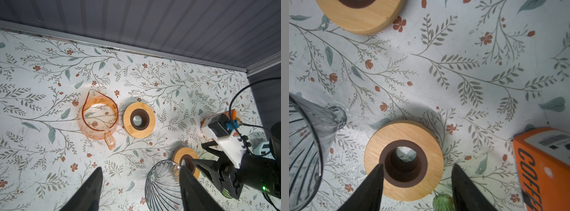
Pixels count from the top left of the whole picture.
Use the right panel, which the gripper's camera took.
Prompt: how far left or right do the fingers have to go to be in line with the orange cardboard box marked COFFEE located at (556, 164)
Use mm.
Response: Roughly 129 millimeters right for the orange cardboard box marked COFFEE located at (556, 164).

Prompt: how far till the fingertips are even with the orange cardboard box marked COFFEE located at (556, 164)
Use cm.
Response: That'd be 1.1 centimeters.

